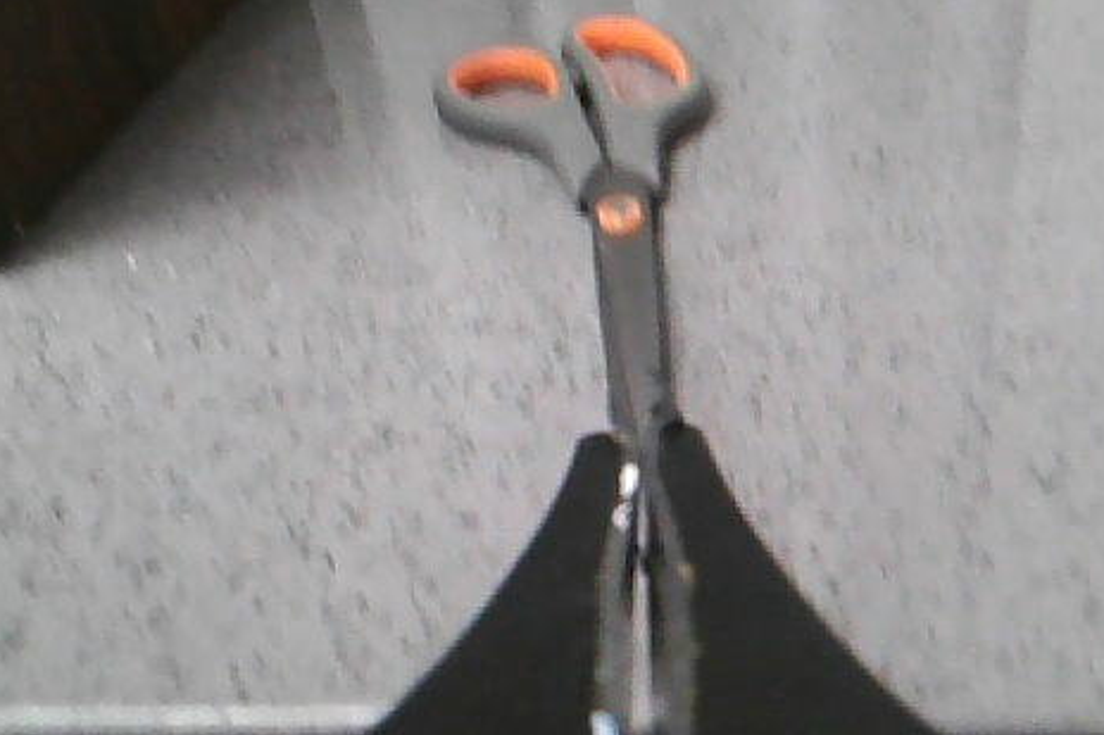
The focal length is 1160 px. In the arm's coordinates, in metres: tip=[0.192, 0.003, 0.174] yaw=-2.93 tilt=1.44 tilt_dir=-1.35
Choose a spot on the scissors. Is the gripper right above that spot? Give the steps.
Scissors: pixel (676, 631)
Going straight down, the gripper lands: below the picture
Offset right in the picture ≈ 0.002 m
Offset up in the picture ≈ -0.033 m (measured parallel to the ground, though from here the point appears above the landing spot)
Picture right, in the arm's axes = (cos(yaw), sin(yaw)) = (cos(-2.93), sin(-2.93)) = (-0.978, -0.210)
Picture up, in the arm's axes = (-sin(yaw), cos(yaw)) = (0.210, -0.978)
Move = offset right × picture right + offset up × picture up = 0.002 × (-0.978, -0.210) + (-0.033) × (0.210, -0.978) = (-0.009, 0.032) m
Goal = tip + move = (0.192, 0.003) + (-0.009, 0.032) = (0.183, 0.035) m
Length of the move = √((-0.009)² + 0.032²) = 0.033 m
Lined up (within 0.02 m)? 0.033 ≥ 0.02, so no
